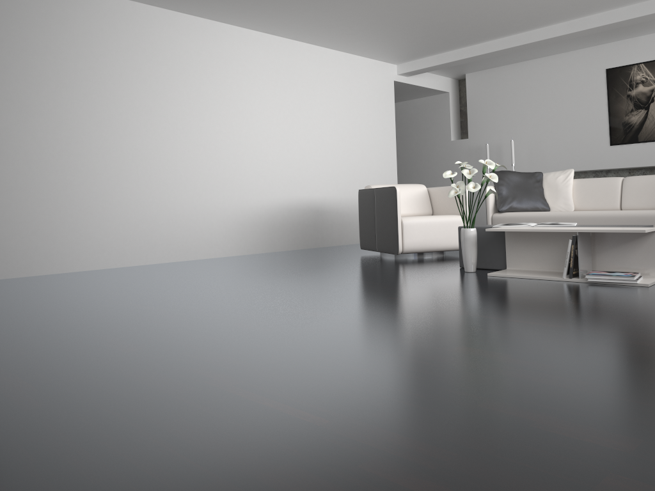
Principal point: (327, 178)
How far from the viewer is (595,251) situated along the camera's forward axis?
141 inches

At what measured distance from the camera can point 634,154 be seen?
7.05 meters

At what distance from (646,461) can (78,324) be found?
2.27 meters

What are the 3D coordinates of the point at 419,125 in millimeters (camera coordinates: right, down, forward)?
(1547, -876, 9428)

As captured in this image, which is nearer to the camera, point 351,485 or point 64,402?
point 351,485

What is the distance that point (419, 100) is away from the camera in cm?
944

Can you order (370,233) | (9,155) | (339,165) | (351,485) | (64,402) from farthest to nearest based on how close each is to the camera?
(339,165) > (370,233) > (9,155) > (64,402) > (351,485)

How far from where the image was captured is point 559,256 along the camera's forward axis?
373 centimetres

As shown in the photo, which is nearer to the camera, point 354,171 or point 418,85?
point 354,171

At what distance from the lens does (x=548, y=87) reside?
25.8ft

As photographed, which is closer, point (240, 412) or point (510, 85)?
point (240, 412)

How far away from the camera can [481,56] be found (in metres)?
7.22

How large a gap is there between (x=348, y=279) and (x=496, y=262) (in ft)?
3.65

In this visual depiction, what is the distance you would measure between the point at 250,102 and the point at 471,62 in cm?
358

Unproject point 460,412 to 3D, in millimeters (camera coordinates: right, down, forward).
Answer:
(318, 558, 1341)

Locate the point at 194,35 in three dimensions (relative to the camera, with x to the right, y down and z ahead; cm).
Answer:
(-137, -147, 580)

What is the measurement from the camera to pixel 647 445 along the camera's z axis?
1.13m

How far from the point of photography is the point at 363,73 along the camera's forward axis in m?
7.59

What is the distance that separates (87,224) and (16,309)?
202 cm

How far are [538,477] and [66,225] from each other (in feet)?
15.1

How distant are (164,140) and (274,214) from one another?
1.55 m

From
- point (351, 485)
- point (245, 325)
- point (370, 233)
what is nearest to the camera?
point (351, 485)

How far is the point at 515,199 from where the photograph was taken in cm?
573
